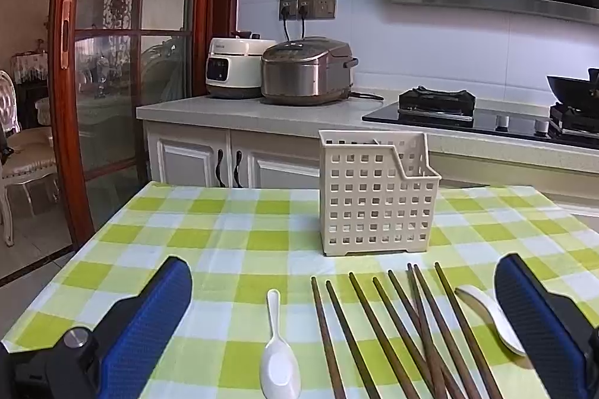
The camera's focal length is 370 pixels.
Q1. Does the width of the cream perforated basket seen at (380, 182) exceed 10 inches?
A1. nope

